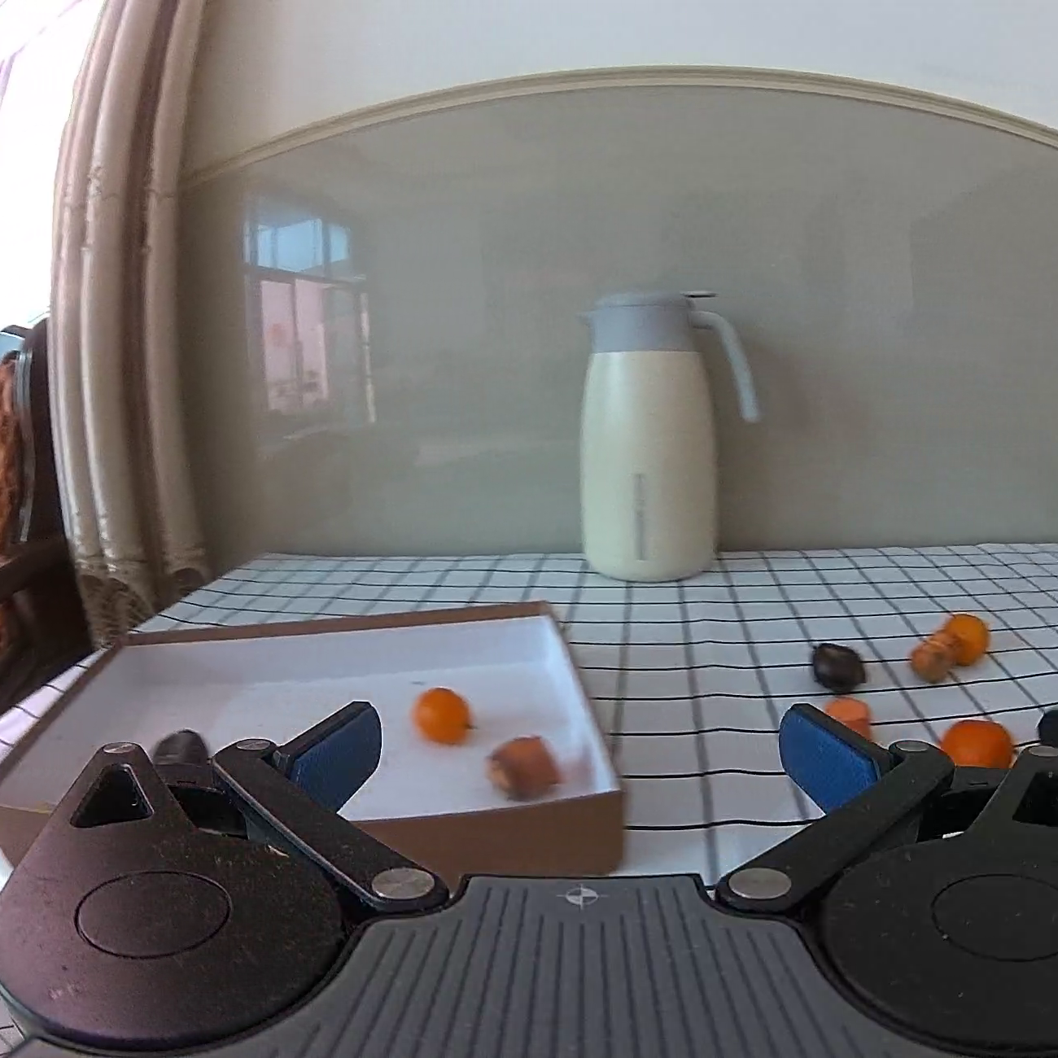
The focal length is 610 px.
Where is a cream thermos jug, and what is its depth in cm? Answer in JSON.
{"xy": [646, 440], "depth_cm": 53.5}
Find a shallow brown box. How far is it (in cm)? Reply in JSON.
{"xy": [453, 823], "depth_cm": 20.9}
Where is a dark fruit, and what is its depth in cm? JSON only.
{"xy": [181, 747], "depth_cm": 26.4}
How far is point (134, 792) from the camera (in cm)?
7.2
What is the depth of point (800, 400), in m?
0.621
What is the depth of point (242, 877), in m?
0.055
